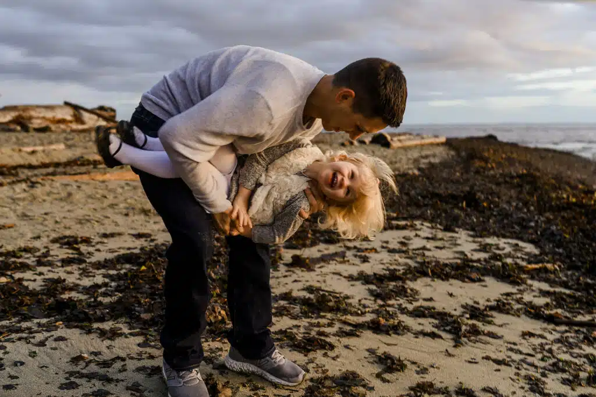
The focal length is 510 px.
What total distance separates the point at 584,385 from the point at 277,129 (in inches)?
118

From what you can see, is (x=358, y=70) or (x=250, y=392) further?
(x=250, y=392)

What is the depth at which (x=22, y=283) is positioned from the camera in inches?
193

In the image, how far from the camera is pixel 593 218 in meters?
8.98

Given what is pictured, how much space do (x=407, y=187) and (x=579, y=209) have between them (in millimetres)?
3417

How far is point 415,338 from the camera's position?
169 inches

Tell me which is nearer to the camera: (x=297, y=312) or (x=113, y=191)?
(x=297, y=312)

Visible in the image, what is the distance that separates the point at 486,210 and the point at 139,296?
21.9 ft

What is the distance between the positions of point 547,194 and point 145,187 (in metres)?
10.1

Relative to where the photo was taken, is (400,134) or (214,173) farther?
(400,134)

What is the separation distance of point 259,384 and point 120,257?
2.94 m

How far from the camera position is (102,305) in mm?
4430

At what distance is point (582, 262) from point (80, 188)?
26.2 ft

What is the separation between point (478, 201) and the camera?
31.5 feet

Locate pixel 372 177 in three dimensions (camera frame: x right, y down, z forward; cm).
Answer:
(47, -13, 317)

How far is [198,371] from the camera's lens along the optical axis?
10.7 ft

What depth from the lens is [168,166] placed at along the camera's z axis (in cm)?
282

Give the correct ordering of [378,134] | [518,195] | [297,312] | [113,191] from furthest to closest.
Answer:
[378,134] > [518,195] > [113,191] > [297,312]

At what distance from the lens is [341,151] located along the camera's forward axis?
3.35m

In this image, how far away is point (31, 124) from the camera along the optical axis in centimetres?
1870

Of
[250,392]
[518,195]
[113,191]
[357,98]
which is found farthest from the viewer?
[518,195]

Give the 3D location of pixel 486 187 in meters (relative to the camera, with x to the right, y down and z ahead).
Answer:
(4.29, -0.25, 11.59)

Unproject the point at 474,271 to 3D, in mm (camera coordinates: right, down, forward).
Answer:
(2147, 891, 6203)
